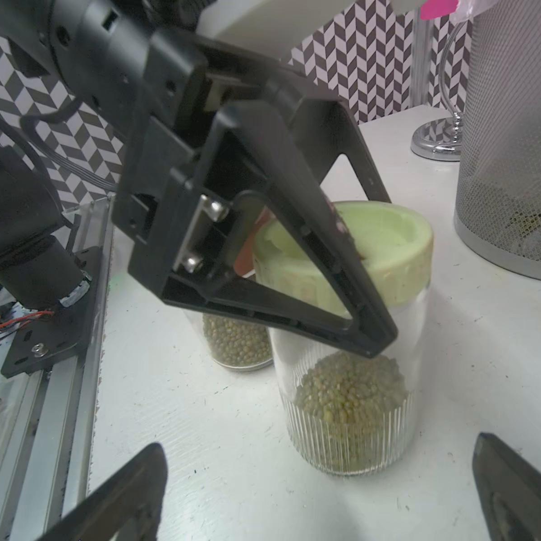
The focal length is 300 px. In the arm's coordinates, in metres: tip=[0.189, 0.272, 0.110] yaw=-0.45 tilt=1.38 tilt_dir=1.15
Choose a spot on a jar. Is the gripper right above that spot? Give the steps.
Jar: at (351, 422)
Where the gripper would land: below the image
Offset right in the image ≈ 0.017 m
Offset up in the image ≈ 0.033 m
Image right, in the arm's axes = (cos(yaw), sin(yaw)) = (cos(-0.45), sin(-0.45)) = (0.900, -0.435)
Image up, in the arm's axes = (-sin(yaw), cos(yaw)) = (0.435, 0.900)
Move = offset right · image right + offset up · image up = 0.017 · (0.900, -0.435) + 0.033 · (0.435, 0.900) = (0.030, 0.022) m
Target = tip + move = (0.189, 0.272) + (0.030, 0.022) = (0.219, 0.294) m
Length of the move = √(0.030² + 0.022²) = 0.037 m
Lined up (within 0.02 m)? 0.037 ≥ 0.02, so no
